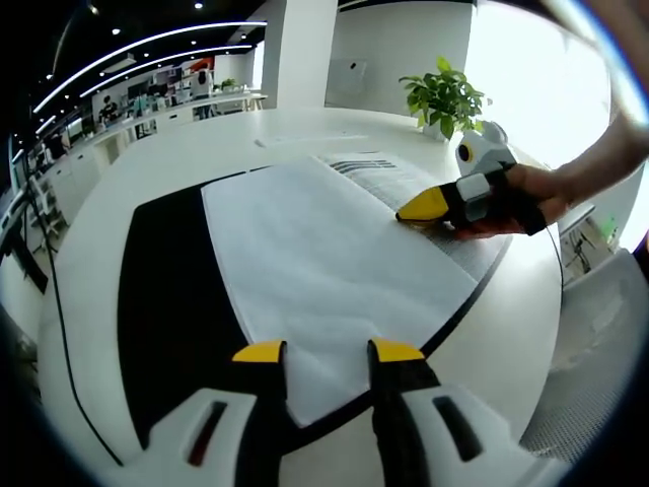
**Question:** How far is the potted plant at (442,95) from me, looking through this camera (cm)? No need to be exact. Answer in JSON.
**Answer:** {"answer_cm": 58}

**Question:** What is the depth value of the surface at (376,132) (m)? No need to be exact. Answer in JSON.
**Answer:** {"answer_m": 0.60}

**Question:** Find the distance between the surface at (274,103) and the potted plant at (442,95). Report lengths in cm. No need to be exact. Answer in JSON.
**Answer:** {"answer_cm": 238}

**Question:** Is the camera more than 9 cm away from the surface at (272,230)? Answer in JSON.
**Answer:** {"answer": true}

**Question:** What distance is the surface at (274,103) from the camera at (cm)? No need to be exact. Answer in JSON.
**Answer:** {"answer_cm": 228}

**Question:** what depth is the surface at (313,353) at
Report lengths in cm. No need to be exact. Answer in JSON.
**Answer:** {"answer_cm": 12}

